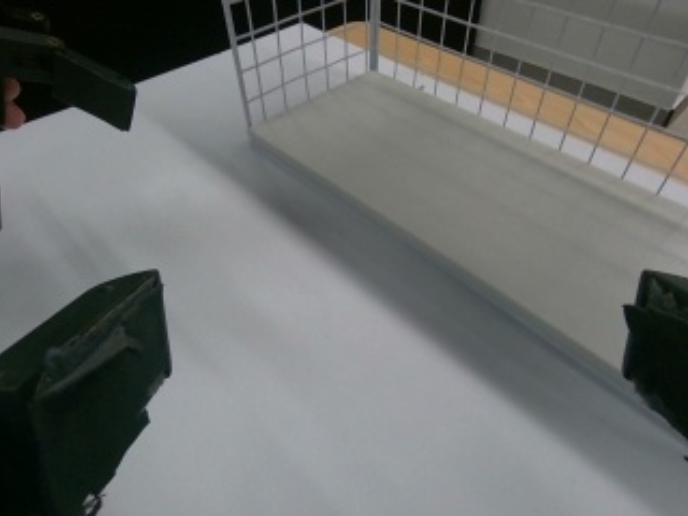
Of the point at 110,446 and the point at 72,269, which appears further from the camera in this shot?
the point at 72,269

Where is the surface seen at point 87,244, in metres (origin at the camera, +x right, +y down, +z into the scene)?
(-0.182, -0.010, 0.333)

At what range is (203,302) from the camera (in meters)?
0.293

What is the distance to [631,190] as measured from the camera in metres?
0.327

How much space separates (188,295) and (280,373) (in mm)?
85

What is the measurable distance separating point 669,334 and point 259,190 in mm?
323

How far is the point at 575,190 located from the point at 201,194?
0.914ft

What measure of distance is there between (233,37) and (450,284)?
0.246 m

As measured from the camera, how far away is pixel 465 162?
1.173ft

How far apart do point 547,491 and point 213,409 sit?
0.167 m

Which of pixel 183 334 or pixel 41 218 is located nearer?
pixel 183 334

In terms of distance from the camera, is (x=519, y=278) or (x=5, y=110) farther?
(x=519, y=278)

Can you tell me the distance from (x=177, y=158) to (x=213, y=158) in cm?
3.1

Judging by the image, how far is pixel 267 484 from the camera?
21.8 centimetres

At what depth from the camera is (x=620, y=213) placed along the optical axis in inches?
12.23

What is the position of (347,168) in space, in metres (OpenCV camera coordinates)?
(0.003, -0.068, 0.359)

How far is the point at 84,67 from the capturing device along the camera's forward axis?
21.9 centimetres

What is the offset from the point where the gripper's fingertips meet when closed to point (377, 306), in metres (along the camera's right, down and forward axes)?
(0.009, 0.021, 0.174)

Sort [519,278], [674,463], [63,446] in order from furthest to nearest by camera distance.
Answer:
[519,278] → [674,463] → [63,446]

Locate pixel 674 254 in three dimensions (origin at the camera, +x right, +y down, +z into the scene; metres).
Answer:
(0.205, -0.002, 0.284)

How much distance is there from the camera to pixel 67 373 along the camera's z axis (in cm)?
6.1

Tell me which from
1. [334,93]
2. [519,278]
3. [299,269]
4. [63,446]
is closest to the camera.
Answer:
[63,446]

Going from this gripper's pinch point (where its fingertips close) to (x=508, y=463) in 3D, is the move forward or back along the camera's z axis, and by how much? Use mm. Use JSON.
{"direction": "forward", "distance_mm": 107}

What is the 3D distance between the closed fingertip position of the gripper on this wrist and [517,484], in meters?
0.155

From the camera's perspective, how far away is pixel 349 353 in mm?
264

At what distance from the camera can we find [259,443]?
232mm

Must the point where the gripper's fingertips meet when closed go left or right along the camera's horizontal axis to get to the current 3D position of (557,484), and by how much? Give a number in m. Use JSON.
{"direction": "right", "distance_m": 0.088}
